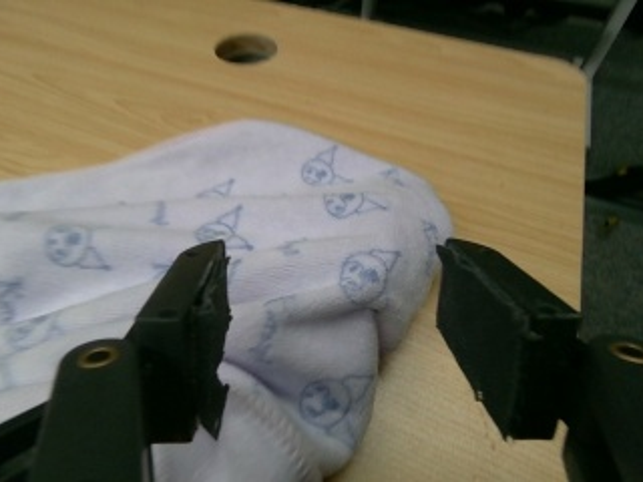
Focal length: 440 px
Seen from the camera, pixel [49, 260] lies at a depth of 18.1 cm.
The 3D distance between pixel [23, 229] and the cloth at [314, 292] comes to 13.5 cm.
The estimated depth of pixel [131, 105] from the camera is 28.9 cm.
The distance from the camera to the cloth at [314, 292] is 15.9 cm.
Measured from the camera, pixel [23, 229] is 18.6 cm away.
From where the picture was taken, pixel [73, 430] is about 4.9 cm away.
The depth of pixel [575, 197] is 25.2 cm.
